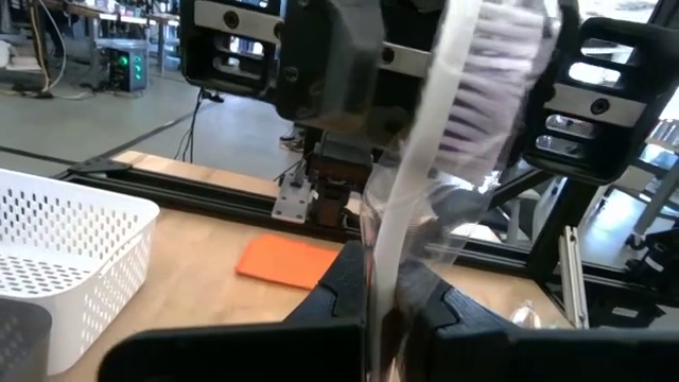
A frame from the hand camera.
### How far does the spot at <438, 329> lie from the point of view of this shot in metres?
Its depth is about 0.058 m.

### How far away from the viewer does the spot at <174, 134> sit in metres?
Depth: 3.191 m.

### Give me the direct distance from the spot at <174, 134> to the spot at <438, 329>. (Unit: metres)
Roughly 3.559 m.

